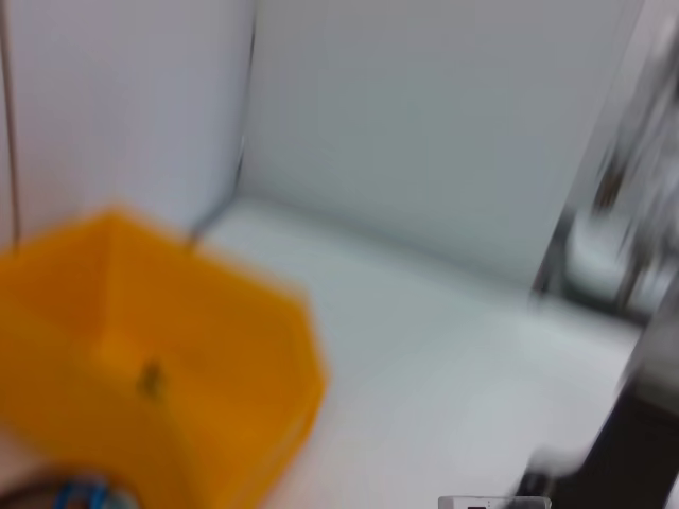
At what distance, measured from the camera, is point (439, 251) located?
0.799 metres

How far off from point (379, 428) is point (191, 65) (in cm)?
38.6

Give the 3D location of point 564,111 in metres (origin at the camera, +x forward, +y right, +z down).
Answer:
(0.687, 0.245, -0.153)

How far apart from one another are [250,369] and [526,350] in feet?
1.138

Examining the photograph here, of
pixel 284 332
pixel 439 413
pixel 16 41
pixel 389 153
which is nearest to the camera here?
pixel 16 41

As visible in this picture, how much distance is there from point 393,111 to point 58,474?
0.541m

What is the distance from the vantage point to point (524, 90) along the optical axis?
690 millimetres

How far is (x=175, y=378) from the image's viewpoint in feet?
1.757

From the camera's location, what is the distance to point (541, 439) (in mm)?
588

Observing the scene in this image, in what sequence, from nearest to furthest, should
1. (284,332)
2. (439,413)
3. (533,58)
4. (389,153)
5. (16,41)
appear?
(16,41), (284,332), (439,413), (533,58), (389,153)

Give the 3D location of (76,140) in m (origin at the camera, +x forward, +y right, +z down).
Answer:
(0.490, -0.192, -0.088)

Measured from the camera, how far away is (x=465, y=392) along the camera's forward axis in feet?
2.042

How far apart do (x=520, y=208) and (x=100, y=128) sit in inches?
18.22

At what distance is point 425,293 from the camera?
770 mm

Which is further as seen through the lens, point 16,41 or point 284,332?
point 284,332

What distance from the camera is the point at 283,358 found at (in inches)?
18.73

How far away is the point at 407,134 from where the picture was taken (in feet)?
2.466

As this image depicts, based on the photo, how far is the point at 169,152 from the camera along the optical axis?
2.110 ft

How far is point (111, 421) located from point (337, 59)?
0.500 meters

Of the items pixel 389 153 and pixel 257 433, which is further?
pixel 389 153

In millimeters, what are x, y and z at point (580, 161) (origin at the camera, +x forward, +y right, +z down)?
(705, 269, -103)

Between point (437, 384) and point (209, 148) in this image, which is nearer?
point (437, 384)

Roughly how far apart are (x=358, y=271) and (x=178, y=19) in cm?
34.9
